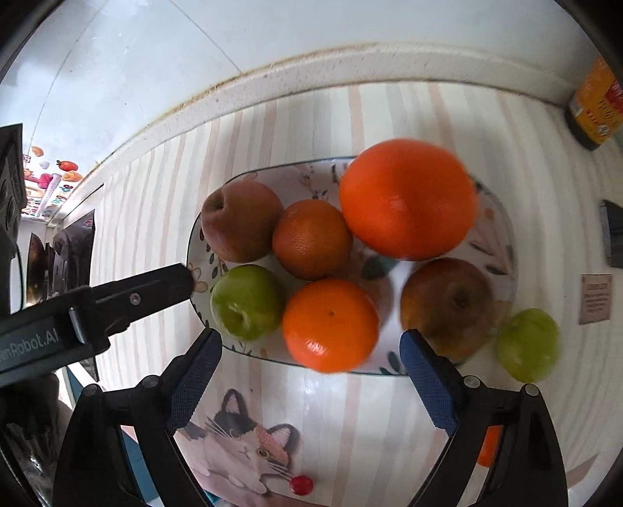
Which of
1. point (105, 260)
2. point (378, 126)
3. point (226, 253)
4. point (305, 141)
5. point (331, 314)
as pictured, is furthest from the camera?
point (105, 260)

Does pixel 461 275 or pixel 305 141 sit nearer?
pixel 461 275

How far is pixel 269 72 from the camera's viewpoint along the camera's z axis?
19.0 cm

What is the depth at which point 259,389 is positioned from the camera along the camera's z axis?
0.21 meters

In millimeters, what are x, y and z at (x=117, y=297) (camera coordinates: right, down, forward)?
(-72, 12, 68)

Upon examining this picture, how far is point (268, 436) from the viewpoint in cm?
20.3

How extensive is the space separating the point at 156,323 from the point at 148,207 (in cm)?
16.8

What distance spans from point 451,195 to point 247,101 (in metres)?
0.25

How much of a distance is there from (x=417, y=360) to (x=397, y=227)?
65mm

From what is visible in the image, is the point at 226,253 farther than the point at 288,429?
No

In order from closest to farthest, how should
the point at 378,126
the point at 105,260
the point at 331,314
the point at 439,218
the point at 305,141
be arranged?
the point at 439,218
the point at 331,314
the point at 378,126
the point at 305,141
the point at 105,260

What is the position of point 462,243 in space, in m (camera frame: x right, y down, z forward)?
(0.115, -0.016, 0.155)

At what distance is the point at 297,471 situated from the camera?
0.19 metres

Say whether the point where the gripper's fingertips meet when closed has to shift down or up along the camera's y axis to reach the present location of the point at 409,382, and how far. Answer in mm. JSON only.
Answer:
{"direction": "down", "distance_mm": 59}

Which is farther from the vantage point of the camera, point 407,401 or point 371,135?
point 371,135

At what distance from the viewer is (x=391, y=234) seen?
12.1 cm

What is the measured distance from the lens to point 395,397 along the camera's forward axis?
170mm

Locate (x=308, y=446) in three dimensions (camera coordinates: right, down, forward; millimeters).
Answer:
(-1, 179, 189)

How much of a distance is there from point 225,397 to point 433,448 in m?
0.22

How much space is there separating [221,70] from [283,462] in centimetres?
43.5

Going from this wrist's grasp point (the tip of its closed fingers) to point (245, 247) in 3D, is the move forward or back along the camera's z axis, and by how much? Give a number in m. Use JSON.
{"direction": "forward", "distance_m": 0.036}

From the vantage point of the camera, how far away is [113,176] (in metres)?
0.36

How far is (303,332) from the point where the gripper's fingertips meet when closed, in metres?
0.01

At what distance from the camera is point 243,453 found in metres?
0.21

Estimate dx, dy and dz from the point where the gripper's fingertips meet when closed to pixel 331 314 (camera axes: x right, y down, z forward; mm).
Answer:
(11, -8, 5)

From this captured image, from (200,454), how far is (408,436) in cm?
27.5

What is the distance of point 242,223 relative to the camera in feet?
0.51
